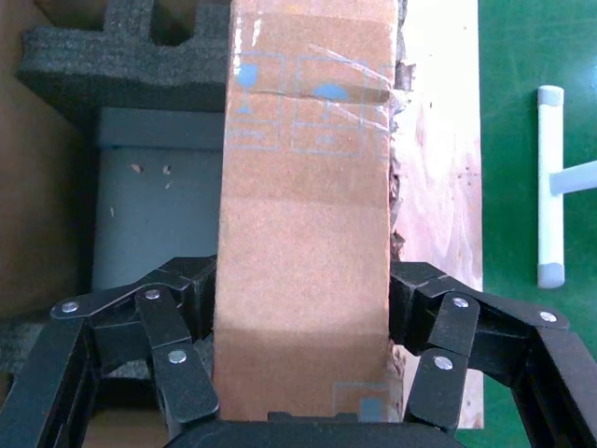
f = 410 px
When pixel (36,102) and the box at (306,187) are compared by camera distance, the farther is pixel (36,102).
When pixel (66,181) and pixel (304,329) are compared by camera distance, the farther is pixel (66,181).
When pixel (317,133) and pixel (136,268) are compared by camera distance, the farther is pixel (136,268).
When pixel (442,21) and pixel (90,39) are compared by camera distance, the farther is pixel (442,21).
The Euclidean distance from pixel (136,268) to the box at (306,187) measures 36.1 cm.
The distance of pixel (317,133) from pixel (90,39) is about 31.1 cm.
